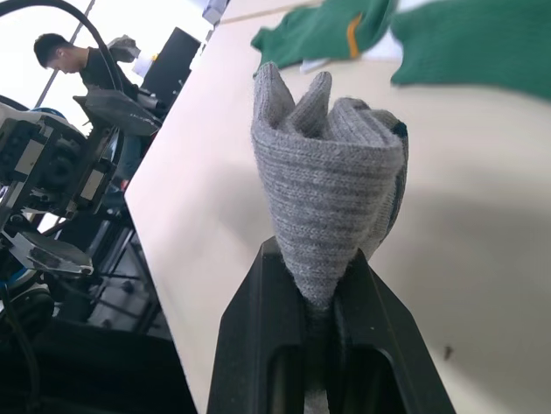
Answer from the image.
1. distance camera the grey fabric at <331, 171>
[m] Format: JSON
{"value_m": 0.055}
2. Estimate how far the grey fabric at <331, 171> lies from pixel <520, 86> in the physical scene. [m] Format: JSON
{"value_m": 0.187}
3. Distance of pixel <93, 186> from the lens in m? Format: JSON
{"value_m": 0.235}
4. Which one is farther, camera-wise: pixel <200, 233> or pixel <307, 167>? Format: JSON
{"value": "pixel <200, 233>"}
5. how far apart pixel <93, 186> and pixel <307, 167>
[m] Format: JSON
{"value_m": 0.223}
